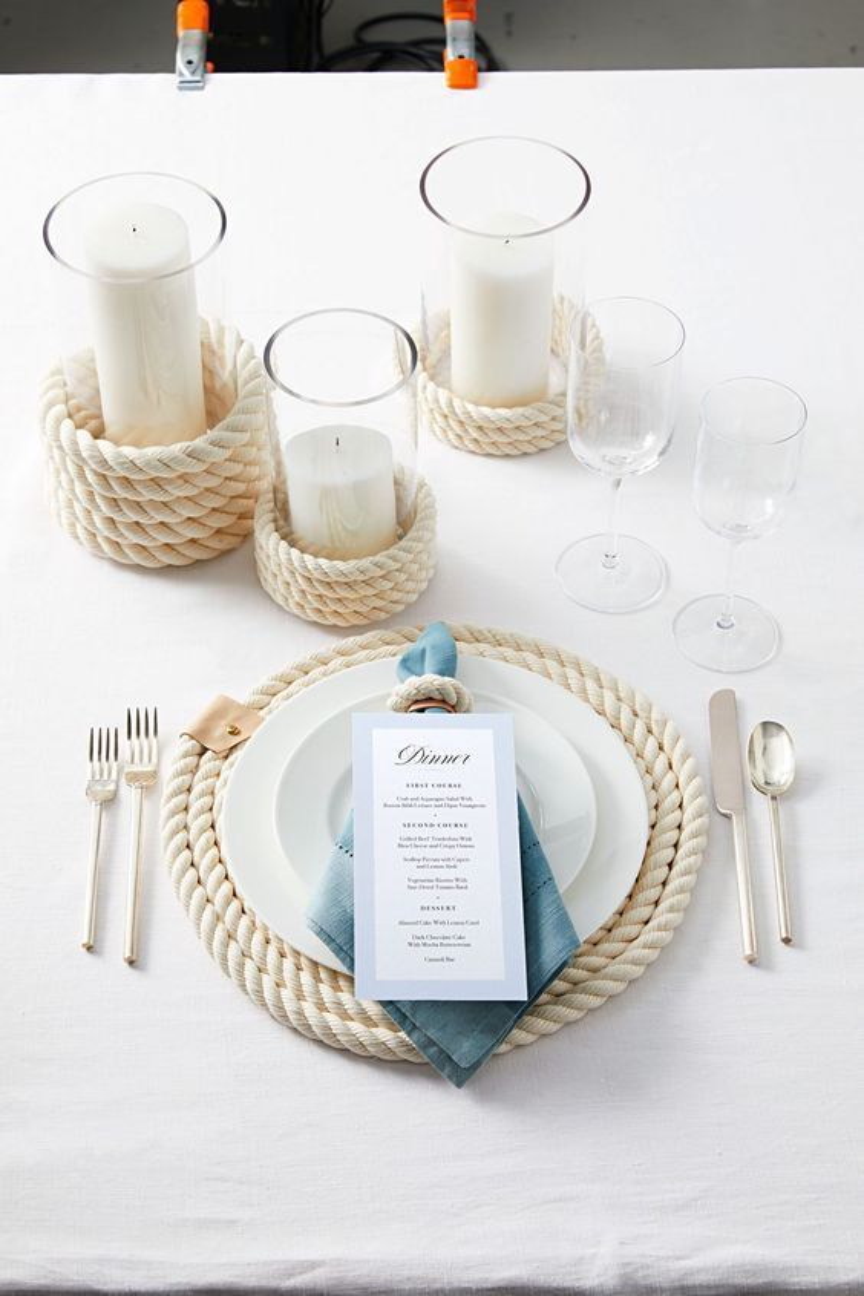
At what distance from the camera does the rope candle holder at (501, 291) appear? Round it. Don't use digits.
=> One hundred eighty-two centimetres.
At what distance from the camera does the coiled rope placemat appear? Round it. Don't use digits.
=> One hundred fifty-three centimetres.
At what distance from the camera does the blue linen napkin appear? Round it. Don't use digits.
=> One hundred fifty-three centimetres.
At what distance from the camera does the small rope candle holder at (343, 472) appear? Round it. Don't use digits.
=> One hundred seventy-two centimetres.
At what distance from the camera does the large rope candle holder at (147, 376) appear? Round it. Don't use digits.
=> One hundred seventy-six centimetres.
